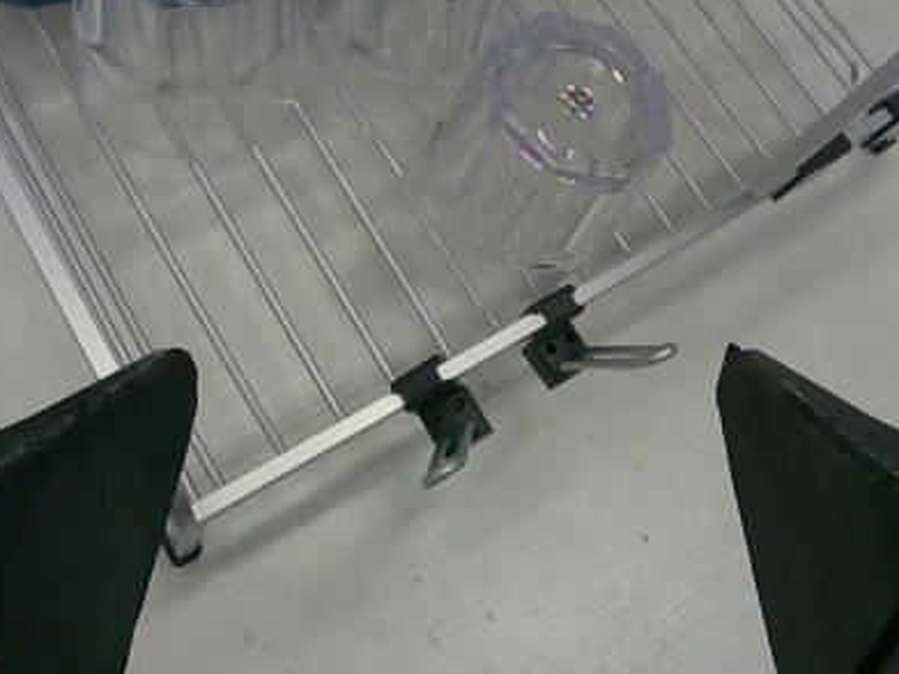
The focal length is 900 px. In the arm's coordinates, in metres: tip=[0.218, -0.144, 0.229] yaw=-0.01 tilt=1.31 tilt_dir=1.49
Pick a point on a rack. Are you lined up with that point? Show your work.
Rack: pixel (286, 261)
Spot straight below the gripper: (315, 569)
Offset right in the image ≈ -0.023 m
Offset up in the image ≈ 0.125 m
Image right, in the arm's axes = (cos(yaw), sin(yaw)) = (cos(-0.01), sin(-0.01)) = (1.000, -0.010)
Image up, in the arm's axes = (-sin(yaw), cos(yaw)) = (0.010, 1.000)
Move = offset right × image right + offset up × image up = -0.023 × (1.000, -0.010) + 0.125 × (0.010, 1.000) = (-0.022, 0.125) m
Target = tip + move = (0.218, -0.144) + (-0.022, 0.125) = (0.196, -0.019) m
Distance to move = √((-0.022)² + 0.125²) = 0.127 m
Lined up (within 0.02 m)? 0.127 ≥ 0.02, so no
